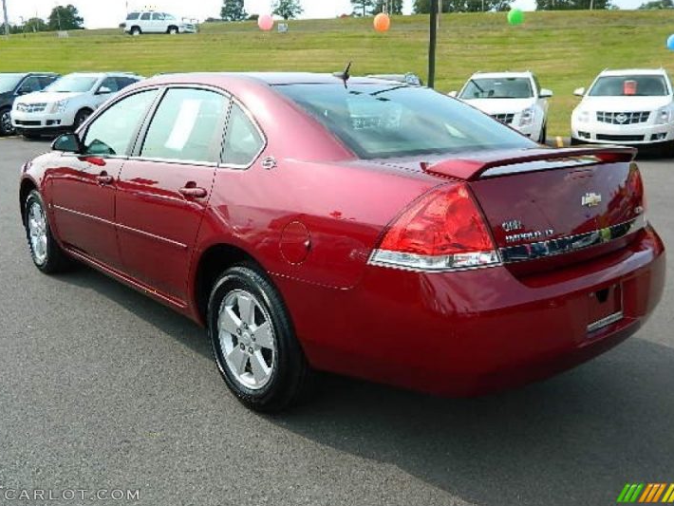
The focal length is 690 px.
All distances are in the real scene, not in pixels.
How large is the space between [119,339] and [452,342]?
243cm

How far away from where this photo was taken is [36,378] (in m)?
3.62

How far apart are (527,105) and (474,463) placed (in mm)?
11291

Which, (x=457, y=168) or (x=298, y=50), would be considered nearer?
(x=457, y=168)

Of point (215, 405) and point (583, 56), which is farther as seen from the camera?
point (583, 56)

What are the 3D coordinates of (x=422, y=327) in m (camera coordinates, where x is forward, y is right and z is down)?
(2.50, 0.31, 0.27)

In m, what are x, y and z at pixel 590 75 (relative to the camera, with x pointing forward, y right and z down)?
(32.04, 11.89, -8.31)

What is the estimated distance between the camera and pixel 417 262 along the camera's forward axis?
8.20 ft

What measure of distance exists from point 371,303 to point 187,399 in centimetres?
130

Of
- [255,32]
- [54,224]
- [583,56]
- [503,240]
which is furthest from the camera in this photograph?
[255,32]

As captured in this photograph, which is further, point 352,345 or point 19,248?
point 19,248

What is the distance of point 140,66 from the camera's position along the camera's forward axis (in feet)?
130

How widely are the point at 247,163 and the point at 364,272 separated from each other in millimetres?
947

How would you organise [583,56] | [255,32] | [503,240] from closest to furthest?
[503,240] < [583,56] < [255,32]

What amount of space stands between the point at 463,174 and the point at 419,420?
125cm

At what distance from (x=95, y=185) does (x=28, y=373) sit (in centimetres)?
126

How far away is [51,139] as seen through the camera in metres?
17.5

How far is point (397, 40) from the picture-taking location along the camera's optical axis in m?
44.9

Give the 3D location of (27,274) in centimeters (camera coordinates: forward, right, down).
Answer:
(552, -250, 18)

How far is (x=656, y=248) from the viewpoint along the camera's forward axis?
320 centimetres

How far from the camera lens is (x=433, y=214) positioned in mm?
2515

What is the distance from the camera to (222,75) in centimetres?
375

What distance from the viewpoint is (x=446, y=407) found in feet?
10.9
